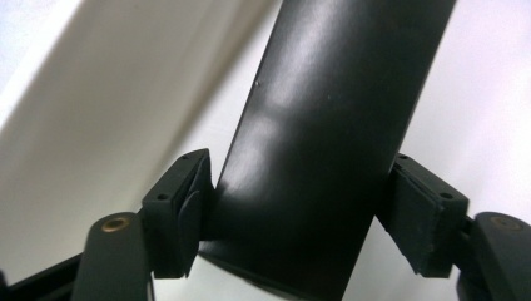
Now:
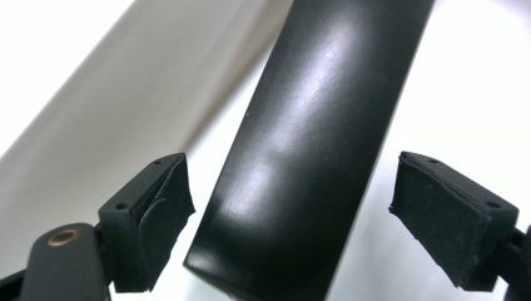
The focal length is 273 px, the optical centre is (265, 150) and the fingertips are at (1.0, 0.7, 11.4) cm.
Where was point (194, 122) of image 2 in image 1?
[192, 100]
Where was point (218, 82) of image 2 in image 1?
[216, 52]
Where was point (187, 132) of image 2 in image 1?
[184, 111]
